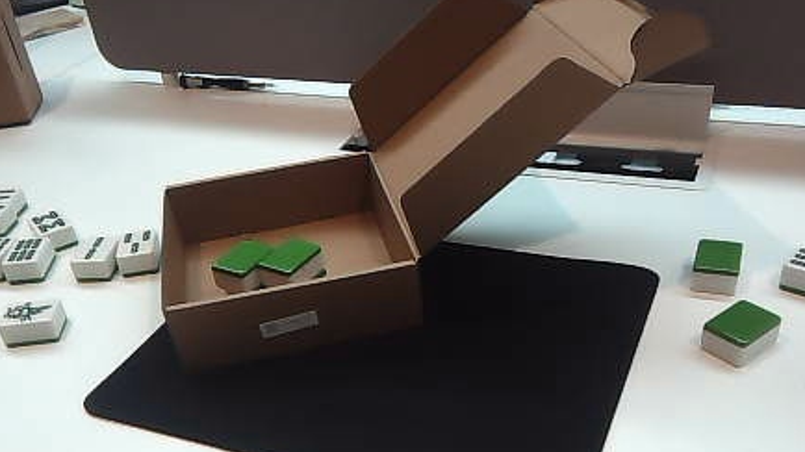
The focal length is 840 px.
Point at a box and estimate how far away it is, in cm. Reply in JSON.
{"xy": [492, 76], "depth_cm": 69.4}
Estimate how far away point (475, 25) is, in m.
0.710
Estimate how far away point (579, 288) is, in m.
0.672
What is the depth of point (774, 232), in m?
0.709
